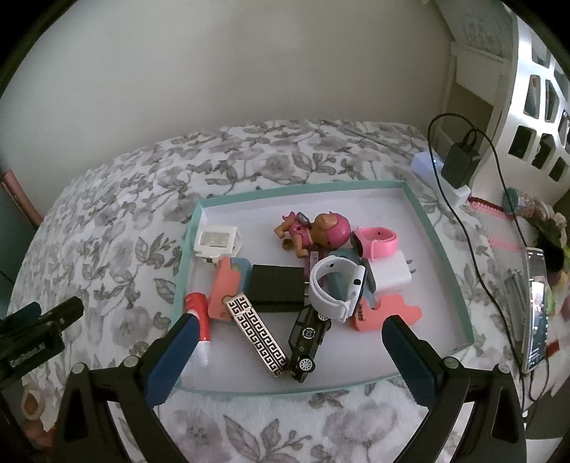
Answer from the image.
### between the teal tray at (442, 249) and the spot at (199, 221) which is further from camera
spot at (199, 221)

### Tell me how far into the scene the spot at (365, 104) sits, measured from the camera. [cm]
44.6

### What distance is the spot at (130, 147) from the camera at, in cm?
51.8

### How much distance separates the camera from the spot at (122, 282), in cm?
25.2

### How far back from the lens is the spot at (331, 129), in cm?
42.1

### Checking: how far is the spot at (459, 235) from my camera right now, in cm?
24.9

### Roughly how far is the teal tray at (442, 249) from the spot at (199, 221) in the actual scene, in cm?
30.6

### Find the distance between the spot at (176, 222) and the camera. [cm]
30.4

